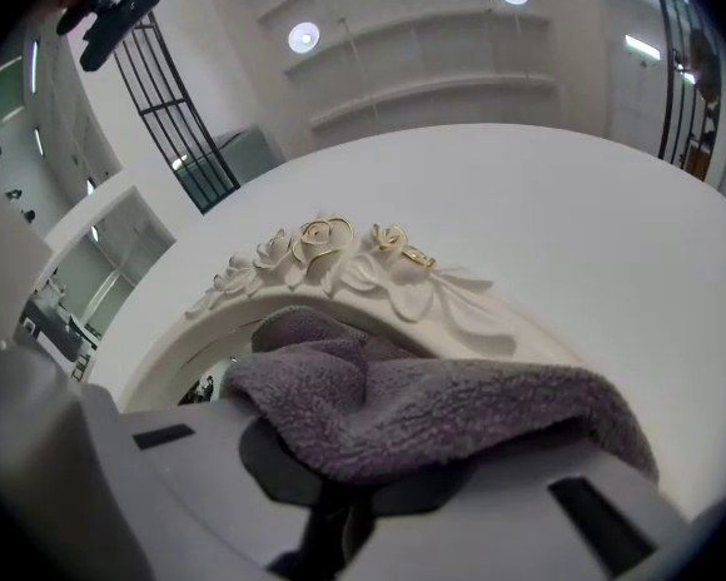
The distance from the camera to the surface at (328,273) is 13 centimeters.
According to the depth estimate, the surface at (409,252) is 11 centimeters from the camera.
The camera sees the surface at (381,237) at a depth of 12 centimeters.
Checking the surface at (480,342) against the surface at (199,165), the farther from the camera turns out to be the surface at (199,165).
